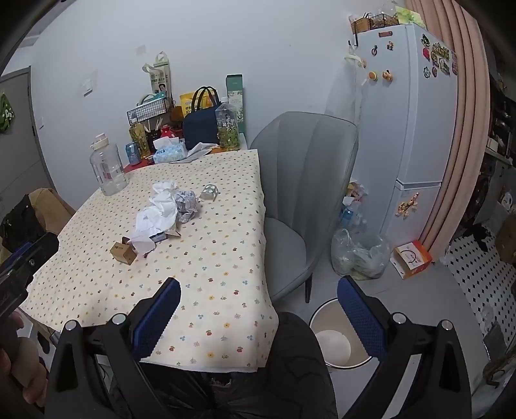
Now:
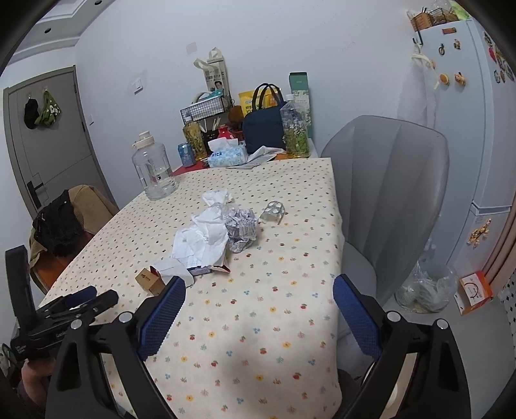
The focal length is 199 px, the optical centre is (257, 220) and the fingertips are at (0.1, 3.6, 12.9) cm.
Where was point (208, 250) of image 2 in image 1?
[164, 221]
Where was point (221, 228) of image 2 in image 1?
[171, 205]
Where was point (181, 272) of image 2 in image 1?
[145, 239]
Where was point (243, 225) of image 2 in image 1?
[188, 200]
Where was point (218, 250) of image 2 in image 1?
[171, 220]
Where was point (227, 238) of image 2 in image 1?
[177, 212]
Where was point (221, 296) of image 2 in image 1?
[176, 252]
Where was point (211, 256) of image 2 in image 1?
[167, 224]
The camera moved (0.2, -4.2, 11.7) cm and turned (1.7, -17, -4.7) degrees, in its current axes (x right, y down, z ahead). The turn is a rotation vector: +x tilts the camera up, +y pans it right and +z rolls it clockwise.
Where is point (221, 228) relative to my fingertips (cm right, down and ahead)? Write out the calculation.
Same point in image 1: (171, 205)
Lens distortion: too large to triangulate
Depth: about 30.9 cm
Right of the camera: about -5.8 cm
Down from the camera: about 1.2 cm
From the fingertips = (right, down, depth) - fingertips = (-5.8, 1.2, 30.9) - (0.1, 3.6, 12.9) = (-5.9, -2.4, 18.0) cm
If I closed now, would that point be between the fingertips? no
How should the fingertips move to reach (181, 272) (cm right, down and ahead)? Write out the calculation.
Same point in image 1: (145, 239)
Lens distortion: too large to triangulate
Depth: about 27.0 cm
Right of the camera: about -11.3 cm
Down from the camera: about 7.6 cm
From the fingertips = (right, down, depth) - fingertips = (-11.3, 7.6, 27.0) - (0.1, 3.6, 12.9) = (-11.4, 4.0, 14.1) cm
If I closed now, would that point be between the fingertips? no
